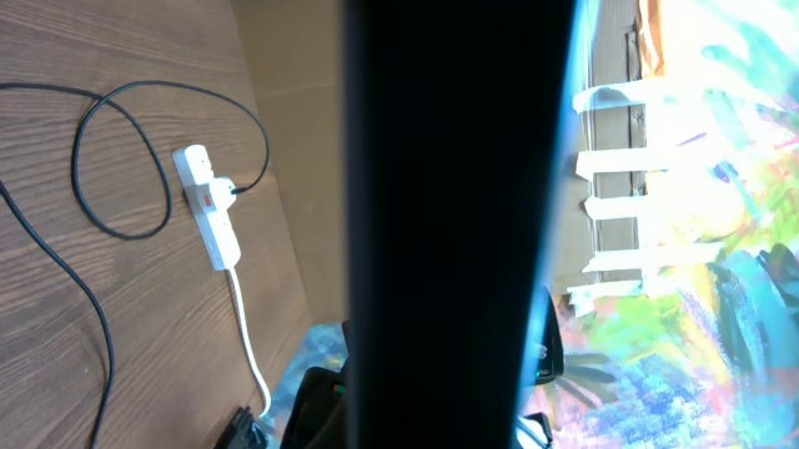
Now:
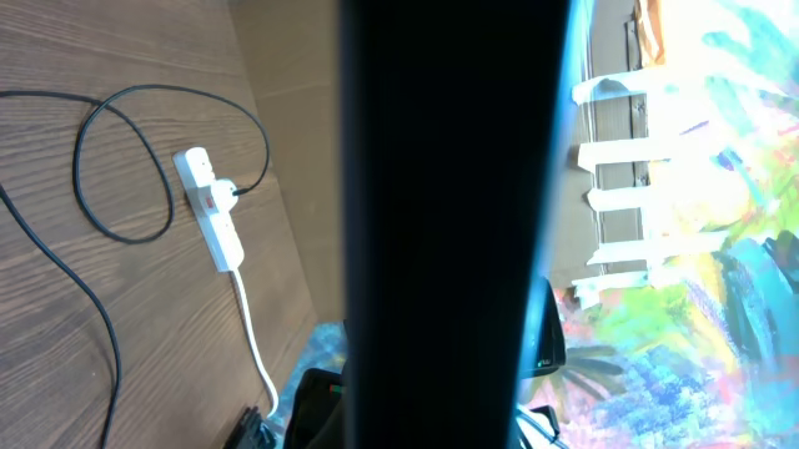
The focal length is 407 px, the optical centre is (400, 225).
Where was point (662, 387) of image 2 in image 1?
[654, 396]
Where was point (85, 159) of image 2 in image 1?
[84, 153]
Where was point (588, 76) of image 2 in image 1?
[588, 85]
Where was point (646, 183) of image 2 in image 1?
[643, 193]
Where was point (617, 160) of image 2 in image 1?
[615, 169]
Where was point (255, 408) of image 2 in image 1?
[247, 408]
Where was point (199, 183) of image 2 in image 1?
[197, 181]
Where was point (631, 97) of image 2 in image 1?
[630, 107]
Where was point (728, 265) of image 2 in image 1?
[722, 276]
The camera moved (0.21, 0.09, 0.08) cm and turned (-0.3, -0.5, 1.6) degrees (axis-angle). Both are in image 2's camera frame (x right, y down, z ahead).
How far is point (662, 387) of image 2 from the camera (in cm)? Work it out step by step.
Same point in image 1: (654, 396)
Lens distortion: small
With the camera's turn undone = (654, 396) rotated by (0.3, 0.5, -1.6) degrees = (663, 387)
Shift in x = 663 − 662 = 1 px, too small to triangulate
Depth ≈ 106.0 cm
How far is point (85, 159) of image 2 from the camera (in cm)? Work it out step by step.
Same point in image 1: (84, 153)
Lens distortion: small
With the camera's turn undone = (84, 153) rotated by (0.3, 0.5, -1.6) degrees = (87, 160)
Shift in x = 87 − 85 = 2 px, too small to triangulate
Depth ≈ 46.2 cm
